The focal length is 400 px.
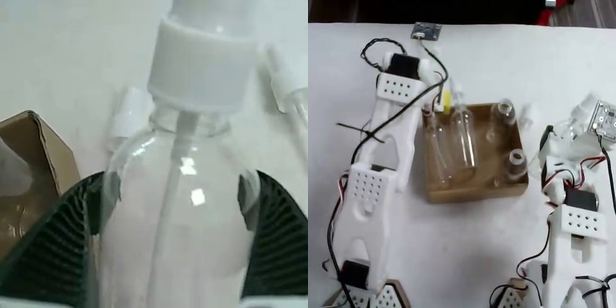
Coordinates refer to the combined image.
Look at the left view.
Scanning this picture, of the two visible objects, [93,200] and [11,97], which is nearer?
[93,200]

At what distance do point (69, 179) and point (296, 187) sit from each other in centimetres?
12.6

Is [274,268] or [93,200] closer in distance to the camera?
[274,268]

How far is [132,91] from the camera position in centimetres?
26.3

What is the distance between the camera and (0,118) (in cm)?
29.7

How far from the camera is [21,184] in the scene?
0.686ft

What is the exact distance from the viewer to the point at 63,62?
308 millimetres

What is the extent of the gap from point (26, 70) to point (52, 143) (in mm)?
115

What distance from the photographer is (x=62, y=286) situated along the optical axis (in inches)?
3.56

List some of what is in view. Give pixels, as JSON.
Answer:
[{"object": "held bottle", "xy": [174, 237]}]

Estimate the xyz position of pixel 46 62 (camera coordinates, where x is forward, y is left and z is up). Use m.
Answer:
(0.312, 0.082, 0.071)

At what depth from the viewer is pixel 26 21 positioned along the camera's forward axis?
0.338 metres

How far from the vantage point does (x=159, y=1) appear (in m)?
0.316

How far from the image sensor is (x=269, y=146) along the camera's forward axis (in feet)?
0.773

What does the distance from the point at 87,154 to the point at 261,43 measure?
141 mm

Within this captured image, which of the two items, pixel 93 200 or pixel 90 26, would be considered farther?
pixel 90 26

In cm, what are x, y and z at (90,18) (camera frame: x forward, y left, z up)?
(32.4, 5.1, 10.9)
